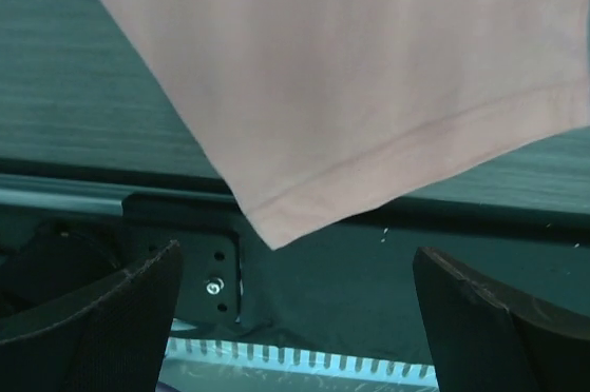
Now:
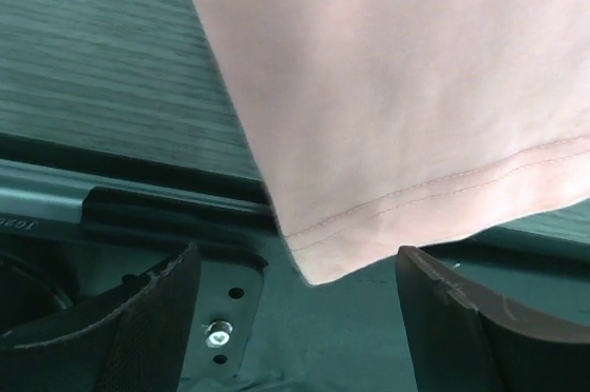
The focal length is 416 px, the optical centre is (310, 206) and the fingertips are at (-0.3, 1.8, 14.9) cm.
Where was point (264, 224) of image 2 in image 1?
[234, 208]
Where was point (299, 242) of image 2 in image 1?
[255, 218]
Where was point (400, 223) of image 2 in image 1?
[326, 198]
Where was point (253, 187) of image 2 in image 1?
[223, 183]
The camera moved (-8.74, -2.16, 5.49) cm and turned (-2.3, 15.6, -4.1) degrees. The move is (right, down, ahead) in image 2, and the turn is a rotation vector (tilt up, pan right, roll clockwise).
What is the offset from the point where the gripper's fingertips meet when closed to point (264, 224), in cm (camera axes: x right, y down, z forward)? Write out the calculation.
Same point in image 1: (234, 208)
Lens distortion: small
Without the rotation = (234, 208) rotated by (2.3, -15.6, 4.1) degrees = (108, 180)
Disparity in x = 108 - 264 = -156 px
Pixels from centre = 108 - 310 = -202 px
Depth = (focal length * move right - pixels from centre * move ahead) / disparity = (416 * (-8.74) - (-202) * 5.49) / (-156) = (-3635.84 - (-1108.98)) / (-156) = -2526.86 / (-156) = 16.2 cm
Right of the camera = (x - centre x) * depth / focal length = (264 - 310) * 16.2 / 416 = -1.8 cm
Down from the camera = (y - centre y) * depth / focal length = (224 - 206) * 16.2 / 416 = 0.7 cm
From the fingertips = (right, down, depth) - fingertips = (-1.8, 0.7, 16.2) - (-0.3, 1.8, 14.9) = (-1.5, -1.1, 1.3) cm
Between the fingers? no
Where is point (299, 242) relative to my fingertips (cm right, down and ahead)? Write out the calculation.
Same point in image 1: (255, 218)
Lens distortion: small
Without the rotation = (255, 218) rotated by (2.3, -15.6, 4.1) degrees = (132, 193)
Disparity in x = 132 - 299 = -167 px
Pixels from centre = 132 - 310 = -178 px
Depth = (focal length * move right - pixels from centre * move ahead) / disparity = (416 * (-8.74) - (-178) * 5.49) / (-167) = (-3635.84 - (-977.22)) / (-167) = -2658.62 / (-167) = 15.9 cm
Right of the camera = (x - centre x) * depth / focal length = (299 - 310) * 15.9 / 416 = -0.4 cm
Down from the camera = (y - centre y) * depth / focal length = (242 - 206) * 15.9 / 416 = 1.4 cm
From the fingertips = (right, down, depth) - fingertips = (-0.4, 1.4, 15.9) - (-0.3, 1.8, 14.9) = (-0.1, -0.4, 1.0) cm
Between the fingers? maybe
